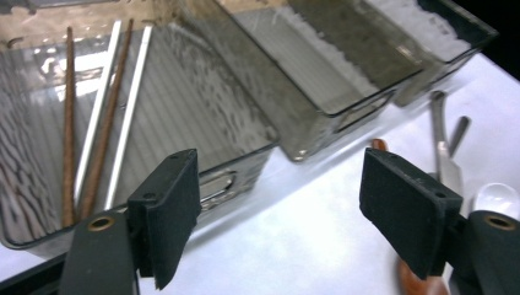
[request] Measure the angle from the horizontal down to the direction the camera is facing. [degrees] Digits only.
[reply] 55
